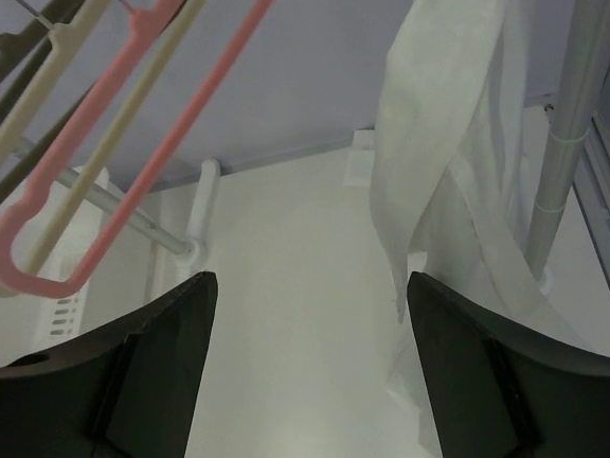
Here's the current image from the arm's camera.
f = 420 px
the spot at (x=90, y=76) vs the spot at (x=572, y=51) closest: the spot at (x=572, y=51)
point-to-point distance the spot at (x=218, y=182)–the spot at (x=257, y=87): 0.226m
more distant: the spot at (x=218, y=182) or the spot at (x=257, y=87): the spot at (x=218, y=182)
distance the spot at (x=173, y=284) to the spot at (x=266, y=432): 0.291m
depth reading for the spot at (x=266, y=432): 0.580m
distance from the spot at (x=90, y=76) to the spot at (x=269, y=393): 0.515m
